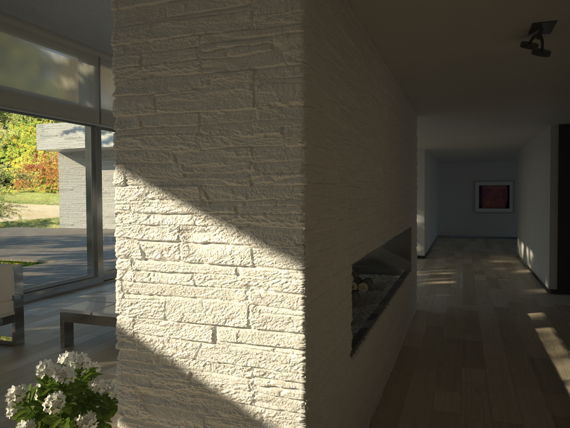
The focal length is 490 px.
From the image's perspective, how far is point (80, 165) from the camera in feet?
20.4

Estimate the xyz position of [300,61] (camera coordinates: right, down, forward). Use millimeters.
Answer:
(47, -434, 1469)

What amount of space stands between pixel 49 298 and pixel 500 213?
35.2ft

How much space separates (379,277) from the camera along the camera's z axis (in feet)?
14.4

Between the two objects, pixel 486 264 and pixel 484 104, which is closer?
pixel 484 104

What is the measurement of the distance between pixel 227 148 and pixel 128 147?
0.37 meters

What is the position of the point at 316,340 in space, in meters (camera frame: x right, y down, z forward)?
(0.10, 0.43, 1.58)

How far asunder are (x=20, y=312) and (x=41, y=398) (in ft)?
7.91

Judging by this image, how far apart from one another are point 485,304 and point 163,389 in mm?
4398

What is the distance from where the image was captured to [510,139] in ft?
23.5

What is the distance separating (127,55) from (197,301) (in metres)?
0.86

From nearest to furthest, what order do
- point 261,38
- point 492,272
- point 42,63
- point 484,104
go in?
point 261,38
point 484,104
point 42,63
point 492,272

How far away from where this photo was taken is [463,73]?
10.5 ft

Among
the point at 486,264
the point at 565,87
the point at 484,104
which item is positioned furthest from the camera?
the point at 486,264

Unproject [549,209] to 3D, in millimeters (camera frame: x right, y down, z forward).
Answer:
(3081, 19, 5758)

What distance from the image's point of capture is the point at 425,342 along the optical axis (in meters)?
3.91

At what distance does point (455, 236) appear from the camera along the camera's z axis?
12917mm

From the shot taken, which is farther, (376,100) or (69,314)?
(69,314)

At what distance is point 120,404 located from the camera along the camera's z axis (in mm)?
1725

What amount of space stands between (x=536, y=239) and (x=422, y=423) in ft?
16.5

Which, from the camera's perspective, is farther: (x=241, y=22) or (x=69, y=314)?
(x=69, y=314)

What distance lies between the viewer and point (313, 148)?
61.1 inches

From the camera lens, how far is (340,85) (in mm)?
1899
